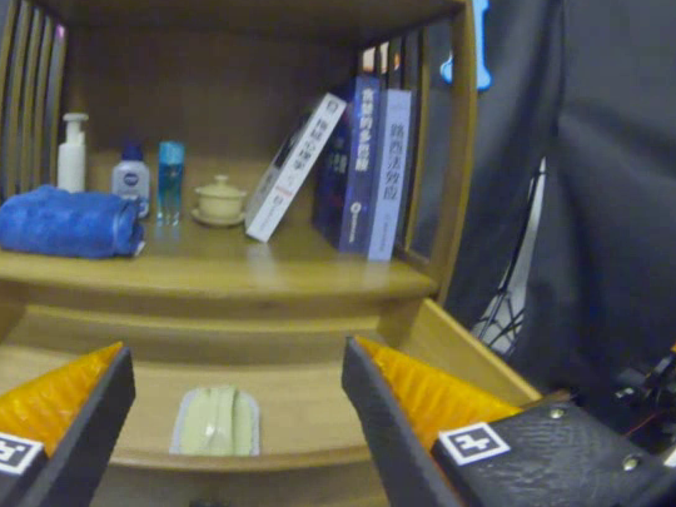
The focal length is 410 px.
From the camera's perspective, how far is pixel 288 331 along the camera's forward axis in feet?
1.818

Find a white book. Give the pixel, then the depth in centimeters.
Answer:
(296, 167), 55.7 centimeters

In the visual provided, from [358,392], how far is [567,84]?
49.92 inches

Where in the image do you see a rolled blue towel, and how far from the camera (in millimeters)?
[65, 222], 368 millimeters

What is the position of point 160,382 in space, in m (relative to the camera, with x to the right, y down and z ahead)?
(-0.179, 0.166, 0.393)

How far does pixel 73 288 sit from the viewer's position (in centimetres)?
33.8

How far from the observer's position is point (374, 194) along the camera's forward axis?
1.772 ft

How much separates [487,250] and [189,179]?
83.6cm

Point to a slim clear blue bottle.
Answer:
(170, 178)

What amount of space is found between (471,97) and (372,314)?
1.153ft

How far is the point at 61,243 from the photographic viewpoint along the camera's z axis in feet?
1.205

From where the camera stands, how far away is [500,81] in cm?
89.3

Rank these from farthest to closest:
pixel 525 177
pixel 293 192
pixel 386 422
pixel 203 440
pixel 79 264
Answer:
1. pixel 525 177
2. pixel 293 192
3. pixel 79 264
4. pixel 203 440
5. pixel 386 422

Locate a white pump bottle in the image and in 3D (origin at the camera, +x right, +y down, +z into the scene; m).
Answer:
(70, 154), at (-0.398, -0.164, 0.505)

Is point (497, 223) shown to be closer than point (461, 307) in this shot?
Yes

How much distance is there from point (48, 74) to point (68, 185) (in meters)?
0.207

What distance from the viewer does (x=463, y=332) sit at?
404 mm

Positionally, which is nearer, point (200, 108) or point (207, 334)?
point (207, 334)

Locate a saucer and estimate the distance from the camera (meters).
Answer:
(208,222), 0.607 meters

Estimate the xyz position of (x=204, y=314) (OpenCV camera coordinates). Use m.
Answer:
(-0.168, 0.095, 0.509)

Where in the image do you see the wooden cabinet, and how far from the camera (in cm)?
[210, 8], 43.8 cm

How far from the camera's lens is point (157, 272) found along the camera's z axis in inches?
15.82

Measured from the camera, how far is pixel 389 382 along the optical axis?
128 mm
